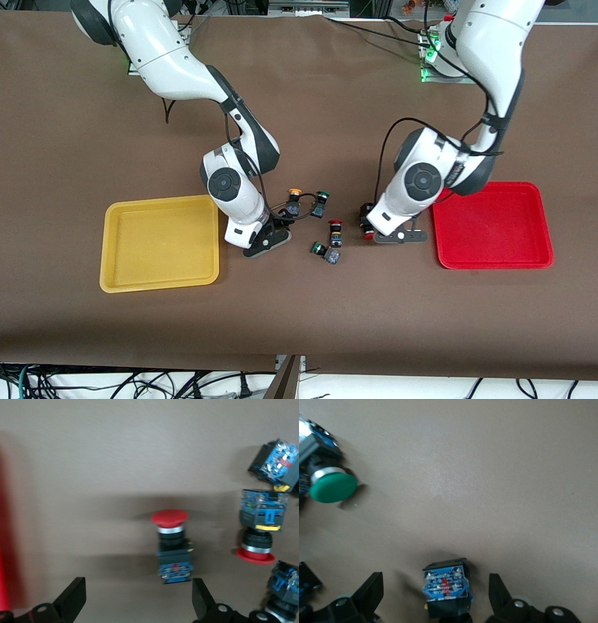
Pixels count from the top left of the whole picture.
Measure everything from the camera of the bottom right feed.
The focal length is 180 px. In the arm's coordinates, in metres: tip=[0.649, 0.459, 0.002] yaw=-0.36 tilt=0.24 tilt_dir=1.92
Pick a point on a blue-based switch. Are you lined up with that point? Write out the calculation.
Blue-based switch: pixel (444, 587)
Spot straight below the gripper: (437, 577)
Error right in the picture ≈ 0.011 m
Error up in the picture ≈ 0.000 m
Picture right, in the arm's axes = (cos(yaw), sin(yaw)) = (cos(-0.36), sin(-0.36)) = (0.936, -0.352)
Picture up, in the arm's axes = (-sin(yaw), cos(yaw)) = (0.352, 0.936)
Move = error right × picture right + error up × picture up = 0.011 × (0.936, -0.352) + 0.000 × (0.352, 0.936) = (0.010, -0.004) m
New position = tip + move = (0.649, 0.459) + (0.010, -0.004) = (0.659, 0.455) m
Length of the move = √(0.010² + (-0.004)²) = 0.011 m
Lined up (within 0.02 m)? 0.011 < 0.02, so yes
